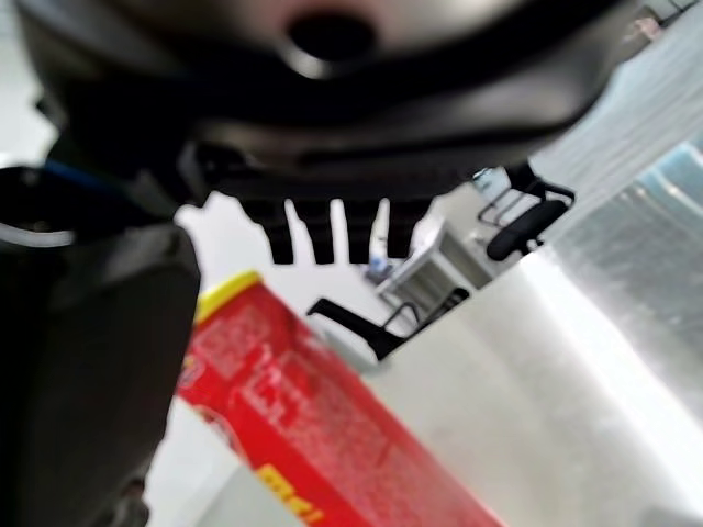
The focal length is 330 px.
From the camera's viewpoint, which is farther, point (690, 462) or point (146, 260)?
point (690, 462)

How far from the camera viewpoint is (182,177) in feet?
0.201

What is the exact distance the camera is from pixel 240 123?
51 millimetres

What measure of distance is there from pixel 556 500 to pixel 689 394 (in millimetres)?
93

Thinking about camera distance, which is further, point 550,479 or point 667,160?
point 667,160

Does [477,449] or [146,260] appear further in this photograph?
[477,449]

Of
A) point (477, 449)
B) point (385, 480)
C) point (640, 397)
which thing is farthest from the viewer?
point (477, 449)

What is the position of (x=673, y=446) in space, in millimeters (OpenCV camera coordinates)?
(161, 85, 162)

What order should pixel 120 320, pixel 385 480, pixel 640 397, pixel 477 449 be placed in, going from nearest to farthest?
1. pixel 120 320
2. pixel 385 480
3. pixel 640 397
4. pixel 477 449

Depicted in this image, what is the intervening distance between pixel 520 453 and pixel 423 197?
247 mm

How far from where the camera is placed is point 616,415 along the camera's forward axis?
0.203 meters

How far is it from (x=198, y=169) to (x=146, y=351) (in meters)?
0.037

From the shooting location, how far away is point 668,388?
187mm

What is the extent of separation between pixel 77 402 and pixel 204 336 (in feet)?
0.279

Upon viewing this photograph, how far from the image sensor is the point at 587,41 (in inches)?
1.70

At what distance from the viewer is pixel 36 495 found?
5.5cm

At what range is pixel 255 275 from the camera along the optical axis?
0.162 meters

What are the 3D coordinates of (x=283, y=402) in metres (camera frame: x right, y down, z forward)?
(-0.028, 0.055, 0.141)

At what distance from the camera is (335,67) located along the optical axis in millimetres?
46

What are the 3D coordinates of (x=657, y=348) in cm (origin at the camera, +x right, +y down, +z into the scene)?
(19.9, 4.8, 21.4)

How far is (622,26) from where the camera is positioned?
43mm

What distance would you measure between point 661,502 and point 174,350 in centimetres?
21.5
